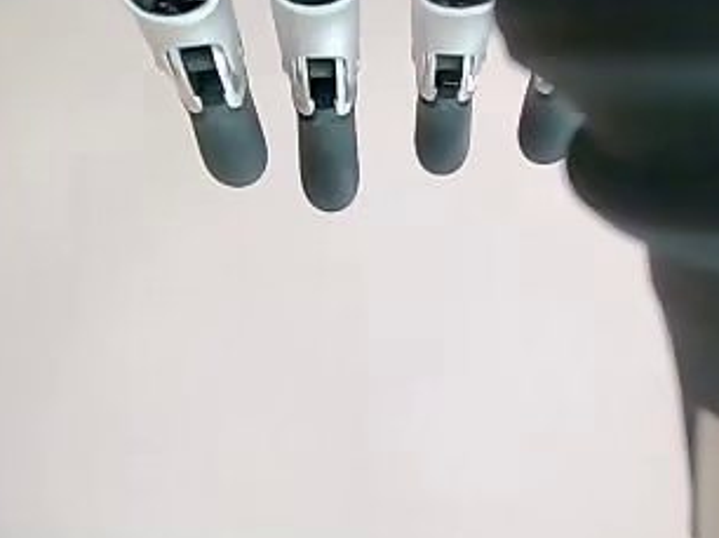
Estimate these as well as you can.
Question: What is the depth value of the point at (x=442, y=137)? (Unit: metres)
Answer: 0.17 metres

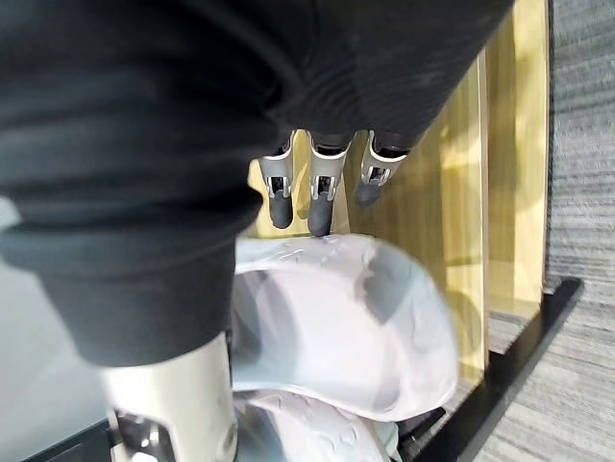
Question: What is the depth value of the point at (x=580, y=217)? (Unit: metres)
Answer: 0.42 metres

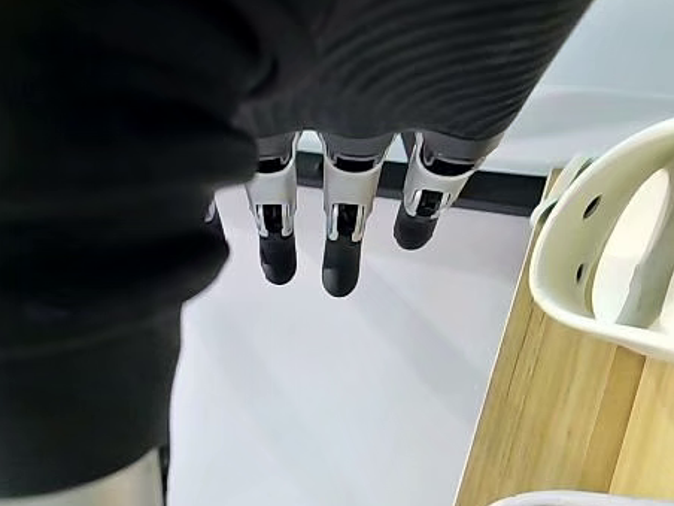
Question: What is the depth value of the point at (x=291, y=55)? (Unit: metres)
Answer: 0.06 metres

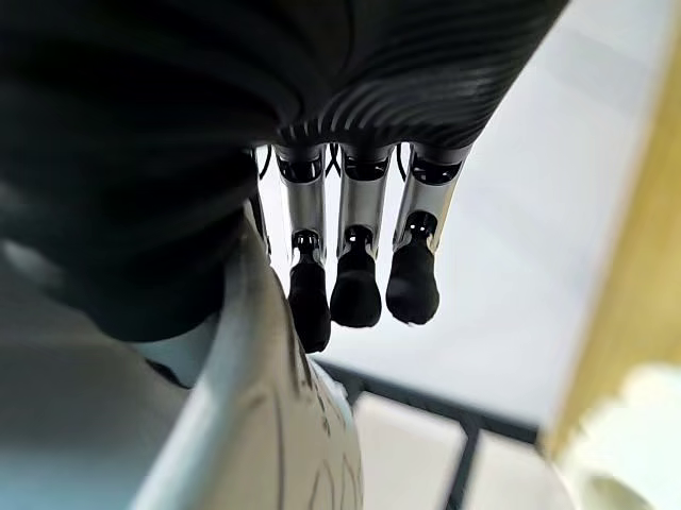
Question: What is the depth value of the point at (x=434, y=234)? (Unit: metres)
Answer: 0.12 metres

